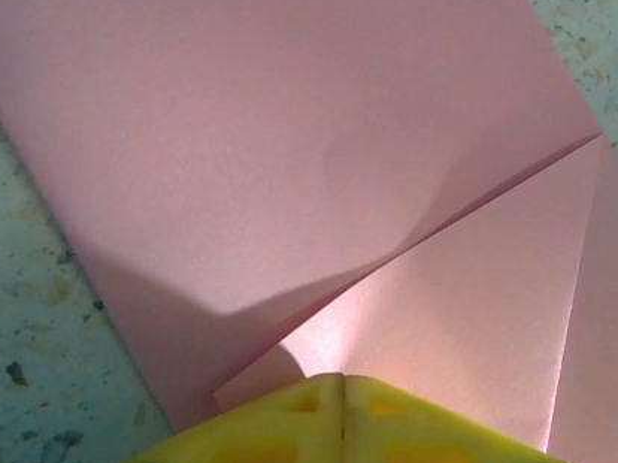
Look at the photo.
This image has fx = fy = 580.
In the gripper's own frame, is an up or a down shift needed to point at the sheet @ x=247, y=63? It's up.
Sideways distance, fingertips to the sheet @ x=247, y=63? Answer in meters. Approximately 0.016 m left.
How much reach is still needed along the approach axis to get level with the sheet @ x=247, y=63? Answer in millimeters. 28 mm.
